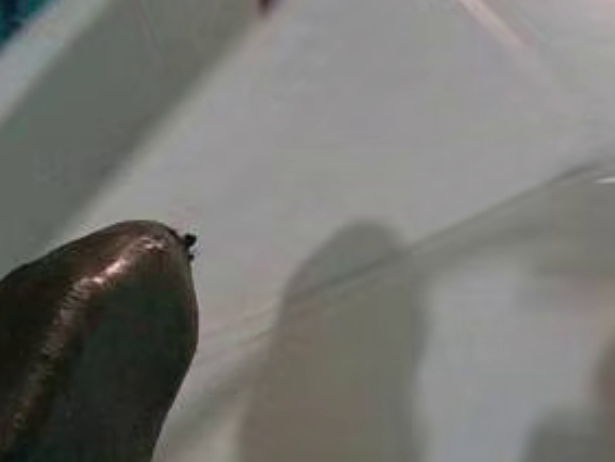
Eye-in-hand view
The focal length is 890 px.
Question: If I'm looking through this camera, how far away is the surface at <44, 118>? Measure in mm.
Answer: 448

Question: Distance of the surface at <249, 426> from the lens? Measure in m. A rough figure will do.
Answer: 0.14

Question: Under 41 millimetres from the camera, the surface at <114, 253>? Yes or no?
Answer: No.

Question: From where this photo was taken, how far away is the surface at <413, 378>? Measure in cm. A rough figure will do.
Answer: 14

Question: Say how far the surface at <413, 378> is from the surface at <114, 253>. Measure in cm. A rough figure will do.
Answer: 7

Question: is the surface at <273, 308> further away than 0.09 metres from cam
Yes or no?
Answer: Yes.

